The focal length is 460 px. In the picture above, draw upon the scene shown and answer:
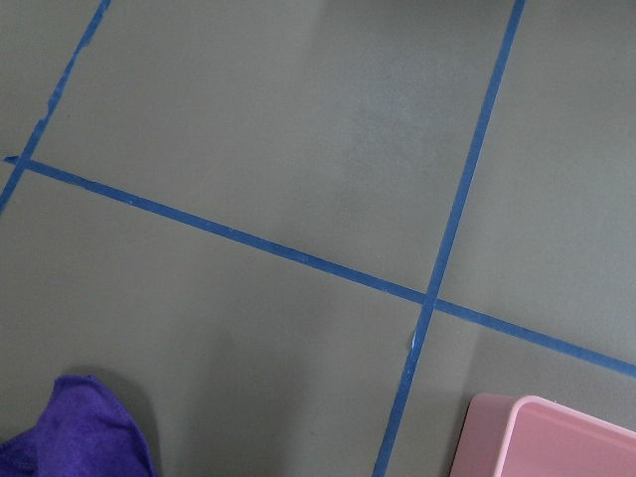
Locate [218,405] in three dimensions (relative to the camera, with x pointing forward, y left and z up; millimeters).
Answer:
(395, 87, -145)

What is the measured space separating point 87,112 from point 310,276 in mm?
268

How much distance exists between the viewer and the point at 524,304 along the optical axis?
16.34 inches

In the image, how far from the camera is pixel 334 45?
463 mm

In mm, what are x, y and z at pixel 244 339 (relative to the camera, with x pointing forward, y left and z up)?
(406, 66, -90)

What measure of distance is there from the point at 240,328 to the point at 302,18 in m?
0.314

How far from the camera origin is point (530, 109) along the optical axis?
45.2 cm

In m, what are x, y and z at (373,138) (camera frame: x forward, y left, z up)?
(0.444, -0.052, 0.095)

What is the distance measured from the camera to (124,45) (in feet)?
1.507

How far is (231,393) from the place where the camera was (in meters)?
0.397

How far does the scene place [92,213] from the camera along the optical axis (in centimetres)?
42.5

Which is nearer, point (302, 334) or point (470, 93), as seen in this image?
point (302, 334)

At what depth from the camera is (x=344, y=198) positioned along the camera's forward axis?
432 millimetres

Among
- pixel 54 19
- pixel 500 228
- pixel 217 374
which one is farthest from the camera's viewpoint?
pixel 54 19

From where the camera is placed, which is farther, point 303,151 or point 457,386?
point 303,151

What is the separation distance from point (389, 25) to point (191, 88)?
21.0 centimetres

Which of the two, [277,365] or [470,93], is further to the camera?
[470,93]

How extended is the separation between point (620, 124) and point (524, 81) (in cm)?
10.3

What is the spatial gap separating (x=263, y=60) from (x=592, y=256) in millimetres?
366

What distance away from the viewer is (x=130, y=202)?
428 mm

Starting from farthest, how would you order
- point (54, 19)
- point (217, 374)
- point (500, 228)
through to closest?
point (54, 19), point (500, 228), point (217, 374)

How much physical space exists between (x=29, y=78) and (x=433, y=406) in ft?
1.616

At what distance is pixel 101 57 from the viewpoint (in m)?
0.456
